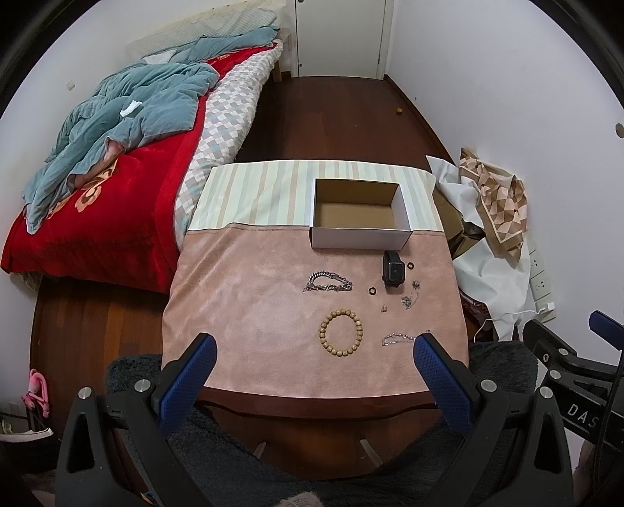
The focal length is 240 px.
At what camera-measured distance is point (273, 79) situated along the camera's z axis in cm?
178.3

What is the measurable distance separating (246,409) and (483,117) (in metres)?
1.389

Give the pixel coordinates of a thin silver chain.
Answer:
[398,338]

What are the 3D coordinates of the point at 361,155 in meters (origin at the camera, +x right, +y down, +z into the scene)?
(0.270, -0.627, 1.247)

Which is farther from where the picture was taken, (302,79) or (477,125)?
(302,79)

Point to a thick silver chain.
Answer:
[328,283]

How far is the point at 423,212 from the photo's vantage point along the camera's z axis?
50.0 centimetres

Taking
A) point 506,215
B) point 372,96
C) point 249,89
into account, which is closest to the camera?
point 506,215

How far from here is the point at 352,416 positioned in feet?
1.064

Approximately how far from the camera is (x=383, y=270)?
43.7cm

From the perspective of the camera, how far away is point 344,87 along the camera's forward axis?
170.9 centimetres

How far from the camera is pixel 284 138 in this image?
4.316 ft

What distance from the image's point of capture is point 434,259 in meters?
0.447

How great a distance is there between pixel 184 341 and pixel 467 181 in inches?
43.99

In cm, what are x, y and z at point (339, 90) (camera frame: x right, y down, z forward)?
(22.2, -152.0, 167.3)

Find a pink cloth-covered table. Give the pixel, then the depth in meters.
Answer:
(250, 304), 0.408 meters

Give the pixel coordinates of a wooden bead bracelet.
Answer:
(341,332)

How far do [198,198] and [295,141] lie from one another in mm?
987

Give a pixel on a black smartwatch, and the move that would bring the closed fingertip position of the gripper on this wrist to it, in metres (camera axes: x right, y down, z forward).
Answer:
(394, 270), offset (0.135, -0.025, 0.256)

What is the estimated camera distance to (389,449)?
625mm

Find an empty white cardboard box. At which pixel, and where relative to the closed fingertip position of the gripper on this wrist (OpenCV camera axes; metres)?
(361, 238), offset (0.084, -0.081, 0.287)

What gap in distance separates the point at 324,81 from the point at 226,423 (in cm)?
257.0

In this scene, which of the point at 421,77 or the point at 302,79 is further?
the point at 302,79
